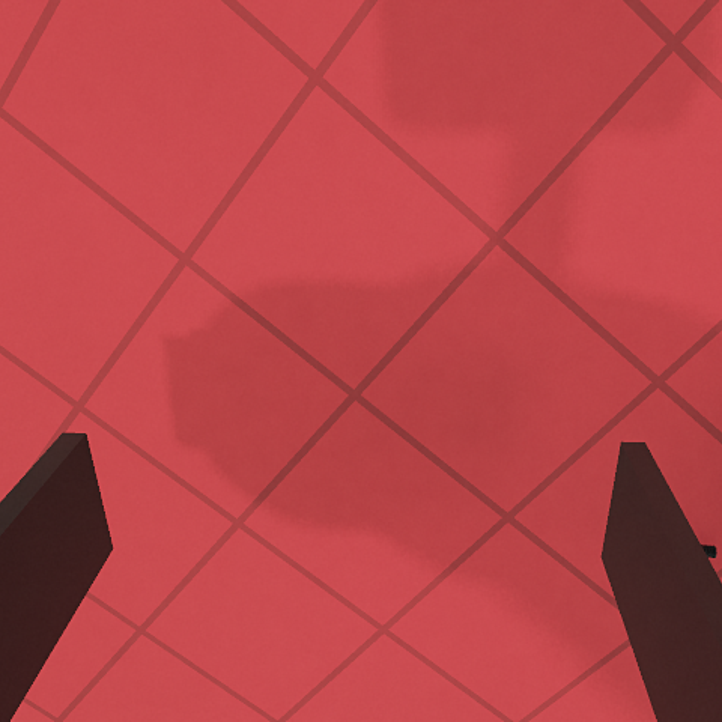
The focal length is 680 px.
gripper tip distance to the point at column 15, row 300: 9.7 cm.
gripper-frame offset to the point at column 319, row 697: Left 1.7 cm, down 9.7 cm and forward 3.6 cm.
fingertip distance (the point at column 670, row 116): 9.2 cm.
